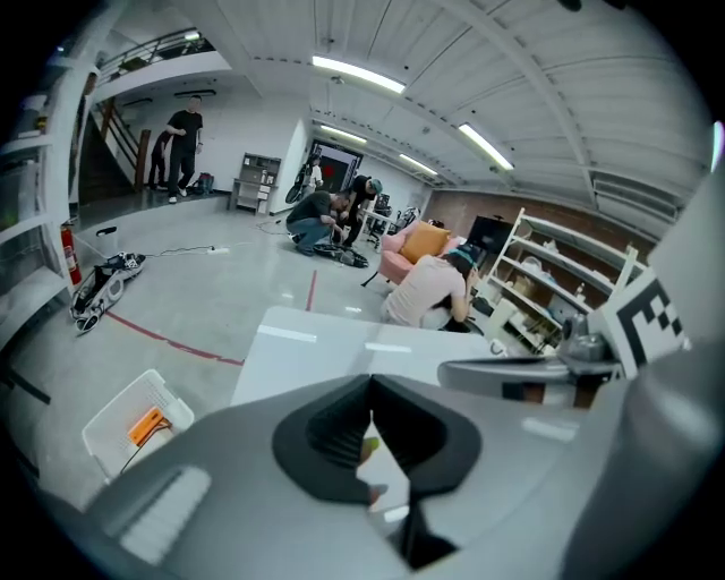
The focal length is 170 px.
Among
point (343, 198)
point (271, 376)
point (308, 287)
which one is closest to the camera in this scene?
point (271, 376)

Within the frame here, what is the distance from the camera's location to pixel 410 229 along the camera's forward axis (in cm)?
183.9

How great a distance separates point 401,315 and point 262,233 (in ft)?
7.664

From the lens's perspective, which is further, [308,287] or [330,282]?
[330,282]

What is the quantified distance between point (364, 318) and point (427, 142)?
440.5cm

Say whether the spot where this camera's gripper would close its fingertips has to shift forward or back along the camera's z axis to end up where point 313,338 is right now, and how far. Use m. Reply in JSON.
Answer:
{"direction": "forward", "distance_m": 0.327}

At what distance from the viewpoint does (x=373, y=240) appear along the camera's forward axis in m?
4.396

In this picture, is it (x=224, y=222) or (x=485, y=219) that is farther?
(x=485, y=219)

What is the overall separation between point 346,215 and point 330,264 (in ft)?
3.173

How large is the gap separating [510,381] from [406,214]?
399.5cm

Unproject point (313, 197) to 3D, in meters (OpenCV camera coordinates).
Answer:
(-0.642, -1.090, 1.824)

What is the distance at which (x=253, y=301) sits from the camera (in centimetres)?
103.3

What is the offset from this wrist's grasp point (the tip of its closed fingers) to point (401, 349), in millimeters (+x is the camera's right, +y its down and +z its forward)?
(99, 136, 410)

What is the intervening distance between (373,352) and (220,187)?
4.749 meters

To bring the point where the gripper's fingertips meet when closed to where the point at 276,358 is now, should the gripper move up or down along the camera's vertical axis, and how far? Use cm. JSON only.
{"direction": "down", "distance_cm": 10.1}

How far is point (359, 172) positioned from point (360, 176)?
364.1 centimetres

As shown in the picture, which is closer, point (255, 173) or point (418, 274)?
point (418, 274)

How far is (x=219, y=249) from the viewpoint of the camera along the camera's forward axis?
54.32 inches

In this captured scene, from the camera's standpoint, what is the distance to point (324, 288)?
1.534m

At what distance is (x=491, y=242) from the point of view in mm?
3105

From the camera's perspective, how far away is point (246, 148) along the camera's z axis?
2.546 m

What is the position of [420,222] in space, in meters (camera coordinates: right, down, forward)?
(0.602, -0.766, 1.822)

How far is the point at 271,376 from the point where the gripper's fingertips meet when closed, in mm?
306

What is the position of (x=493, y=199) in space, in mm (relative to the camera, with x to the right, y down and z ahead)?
(3205, -2305, 3494)

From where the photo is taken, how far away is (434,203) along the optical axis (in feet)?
19.166

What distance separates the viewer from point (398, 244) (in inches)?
68.28

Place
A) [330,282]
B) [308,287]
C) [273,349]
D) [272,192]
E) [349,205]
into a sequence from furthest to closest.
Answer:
1. [272,192]
2. [349,205]
3. [330,282]
4. [308,287]
5. [273,349]
